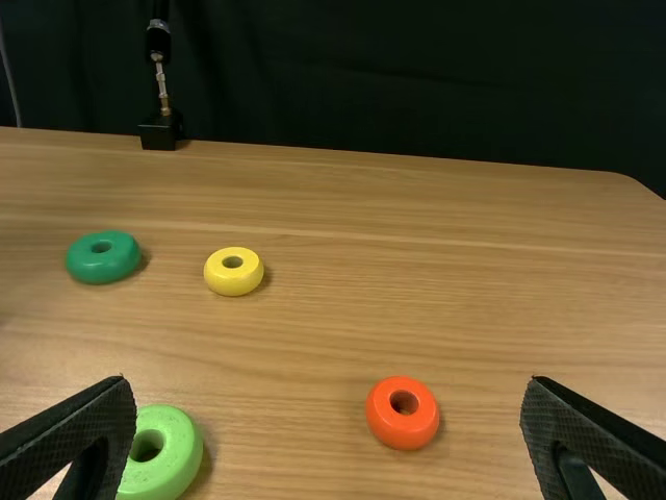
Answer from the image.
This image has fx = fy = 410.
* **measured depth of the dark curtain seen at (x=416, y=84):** 0.634 m.
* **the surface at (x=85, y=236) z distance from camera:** 0.352 m.
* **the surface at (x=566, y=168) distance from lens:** 0.611 m.
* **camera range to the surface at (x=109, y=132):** 0.706 m.
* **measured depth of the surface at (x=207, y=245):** 0.387 m.
